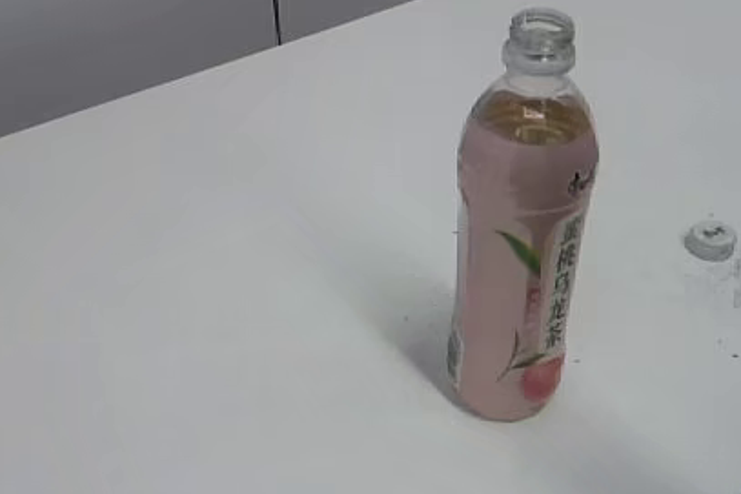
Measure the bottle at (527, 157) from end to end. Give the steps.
Actual span ≈ 16.2 cm
Edges: (483, 415), (553, 11)
Apparent span = √((553 - 483)² + (415 - 11)²) = 410 px
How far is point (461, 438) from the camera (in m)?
0.378
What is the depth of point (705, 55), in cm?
63.1
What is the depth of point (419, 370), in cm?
40.5
